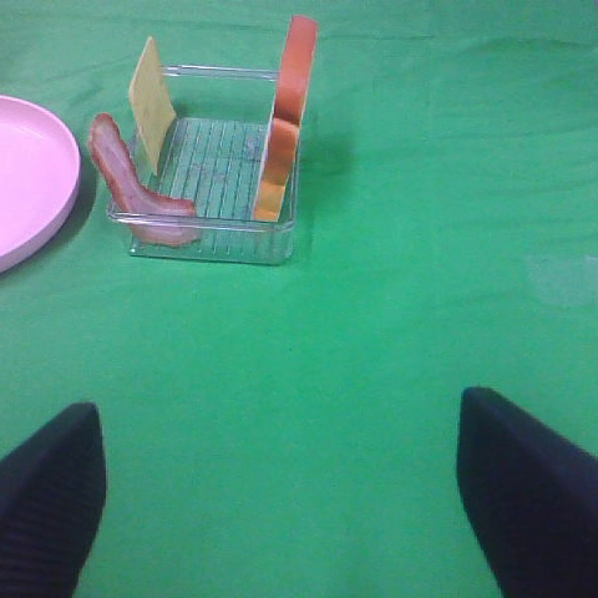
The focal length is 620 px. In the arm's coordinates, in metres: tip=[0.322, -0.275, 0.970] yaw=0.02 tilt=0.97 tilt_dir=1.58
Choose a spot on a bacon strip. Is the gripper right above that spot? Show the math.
Bacon strip: pixel (112, 161)
Where the gripper would land: below the image
Offset right in the image: about -0.100 m
Offset up in the image: about 0.271 m
Image right, in the arm's axes = (cos(yaw), sin(yaw)) = (cos(0.02), sin(0.02)) = (1.000, 0.020)
Image up, in the arm's axes = (-sin(yaw), cos(yaw)) = (-0.020, 1.000)
Move = offset right * image right + offset up * image up = -0.100 * (1.000, 0.020) + 0.271 * (-0.020, 1.000) = (-0.105, 0.269) m
Target = tip + move = (0.322, -0.275) + (-0.105, 0.269) = (0.217, -0.006) m
Distance to move = sqrt((-0.105)^2 + 0.269^2) = 0.289 m
Lined up (within 0.02 m)? 0.289 >= 0.02, so no
